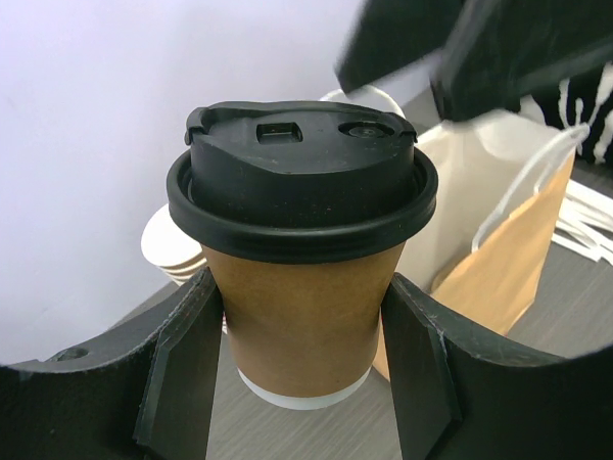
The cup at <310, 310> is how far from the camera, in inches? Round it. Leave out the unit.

5

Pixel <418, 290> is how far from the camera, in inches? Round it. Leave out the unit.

5

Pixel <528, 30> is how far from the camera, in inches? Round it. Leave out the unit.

3

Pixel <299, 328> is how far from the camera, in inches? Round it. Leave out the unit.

5

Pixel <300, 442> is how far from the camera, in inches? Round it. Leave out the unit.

19

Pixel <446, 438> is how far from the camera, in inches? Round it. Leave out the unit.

3

